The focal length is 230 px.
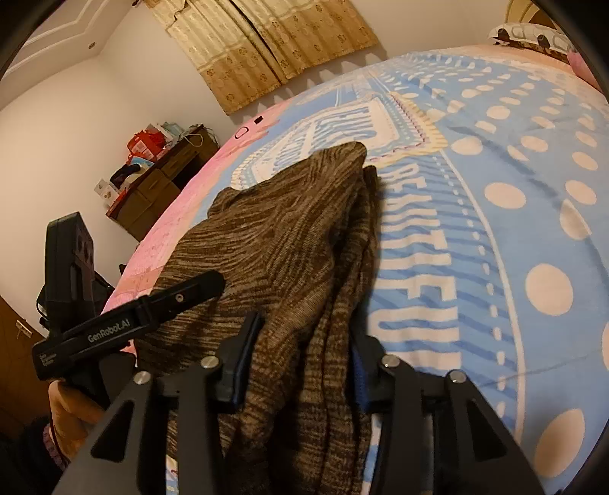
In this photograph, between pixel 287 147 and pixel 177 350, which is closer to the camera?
pixel 177 350

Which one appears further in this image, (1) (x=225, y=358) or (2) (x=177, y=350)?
(2) (x=177, y=350)

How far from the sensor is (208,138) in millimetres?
1944

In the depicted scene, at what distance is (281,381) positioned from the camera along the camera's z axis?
0.255ft

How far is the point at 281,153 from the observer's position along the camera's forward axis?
333 millimetres

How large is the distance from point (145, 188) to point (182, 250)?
1.594 metres

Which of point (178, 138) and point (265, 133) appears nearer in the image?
point (265, 133)

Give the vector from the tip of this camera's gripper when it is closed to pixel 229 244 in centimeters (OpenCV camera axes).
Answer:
(-5.6, -4.9, 5.3)

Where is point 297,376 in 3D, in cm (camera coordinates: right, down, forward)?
(0.0, 4.6, 8.4)

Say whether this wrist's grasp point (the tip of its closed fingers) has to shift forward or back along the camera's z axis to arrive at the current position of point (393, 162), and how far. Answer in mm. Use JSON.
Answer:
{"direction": "forward", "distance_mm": 46}

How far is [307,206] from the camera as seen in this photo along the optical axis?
12.3 cm

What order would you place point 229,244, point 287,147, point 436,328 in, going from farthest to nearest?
point 287,147 > point 229,244 > point 436,328

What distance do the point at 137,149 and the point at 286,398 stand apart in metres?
2.373

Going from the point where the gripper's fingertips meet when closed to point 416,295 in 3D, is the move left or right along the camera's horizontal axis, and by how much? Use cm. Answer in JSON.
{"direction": "right", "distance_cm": 5.5}

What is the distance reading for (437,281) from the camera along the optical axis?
96 mm

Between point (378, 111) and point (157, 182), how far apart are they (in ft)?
5.595

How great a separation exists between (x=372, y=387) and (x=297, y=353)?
33 mm

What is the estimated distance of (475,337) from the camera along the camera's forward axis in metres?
0.070

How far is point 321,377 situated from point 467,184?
14.8cm

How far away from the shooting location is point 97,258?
4.422 feet

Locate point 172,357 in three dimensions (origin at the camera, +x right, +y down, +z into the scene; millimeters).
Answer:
(-86, 67, 133)

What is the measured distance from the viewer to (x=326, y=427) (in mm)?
70

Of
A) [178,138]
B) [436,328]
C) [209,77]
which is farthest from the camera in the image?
[178,138]

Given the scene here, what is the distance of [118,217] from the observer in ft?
4.940

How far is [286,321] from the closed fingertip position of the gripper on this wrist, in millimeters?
39

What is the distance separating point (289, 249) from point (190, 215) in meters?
0.336

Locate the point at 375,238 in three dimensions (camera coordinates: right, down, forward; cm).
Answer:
(4.7, -1.3, 13.2)
